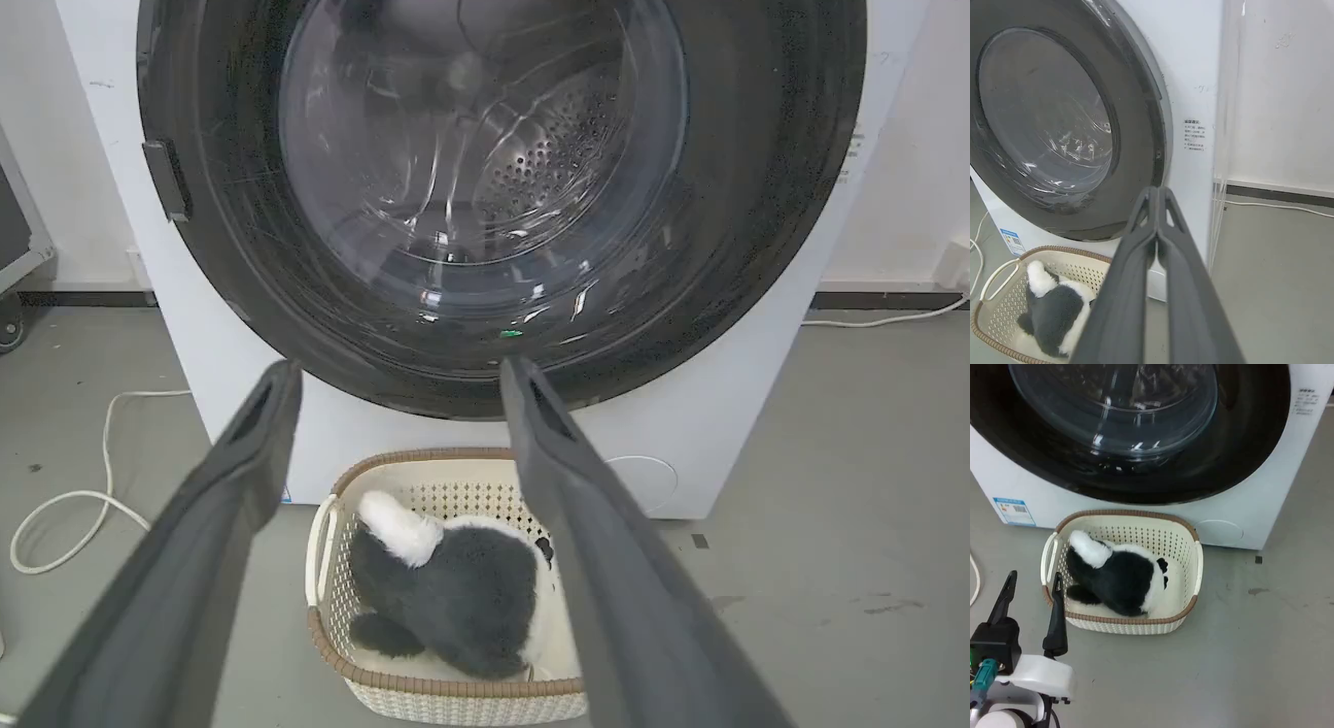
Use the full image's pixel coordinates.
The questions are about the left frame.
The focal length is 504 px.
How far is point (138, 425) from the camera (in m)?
0.851
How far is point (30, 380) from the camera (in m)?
0.979
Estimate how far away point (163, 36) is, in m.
0.325
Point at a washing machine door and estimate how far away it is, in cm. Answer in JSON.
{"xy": [736, 243], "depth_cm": 37.1}
